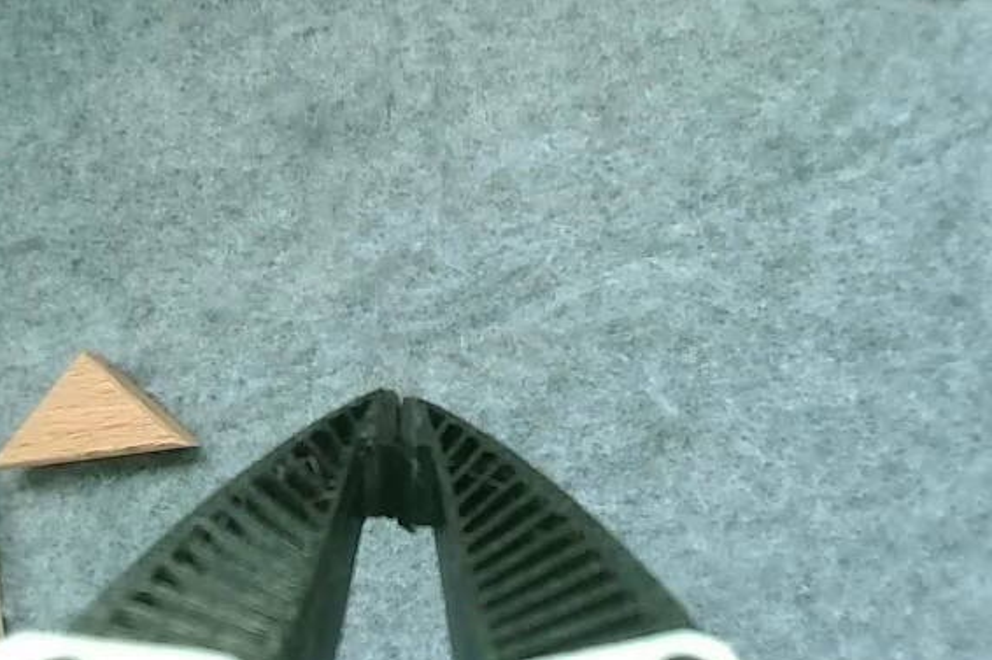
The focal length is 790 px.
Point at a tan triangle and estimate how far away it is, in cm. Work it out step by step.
Position in the image: (93, 414)
Edge pixels: (81, 354), (94, 457)
Span in the image = sqrt((94 - 81)^2 + (457 - 354)^2) = 104 px
Real span: about 2.4 cm
Depth = focal length * real span / span in the image = 790 * 2.4 / 104 = 18.2 cm
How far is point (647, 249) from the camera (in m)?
0.182
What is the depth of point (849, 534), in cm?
16.2
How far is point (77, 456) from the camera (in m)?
0.178
